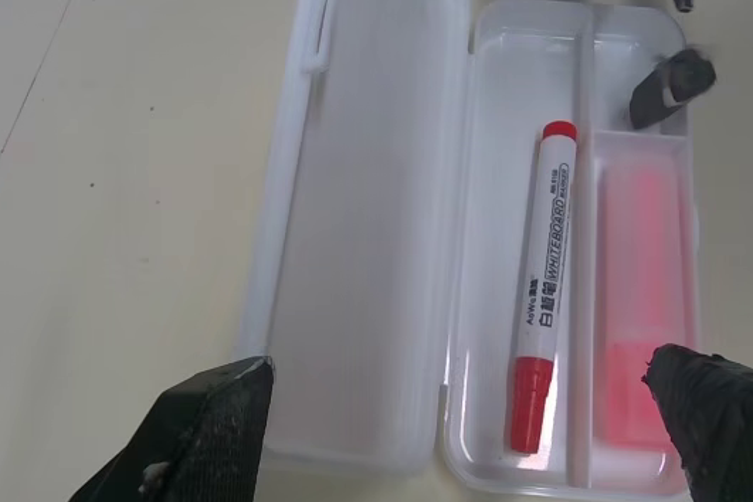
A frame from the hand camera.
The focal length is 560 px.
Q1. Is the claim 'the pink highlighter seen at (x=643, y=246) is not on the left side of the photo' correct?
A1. Yes

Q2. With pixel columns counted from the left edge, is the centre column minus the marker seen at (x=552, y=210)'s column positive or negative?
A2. Negative

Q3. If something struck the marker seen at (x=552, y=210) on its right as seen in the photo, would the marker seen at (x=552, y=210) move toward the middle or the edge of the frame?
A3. The middle

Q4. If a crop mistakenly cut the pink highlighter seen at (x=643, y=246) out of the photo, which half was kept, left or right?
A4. Left

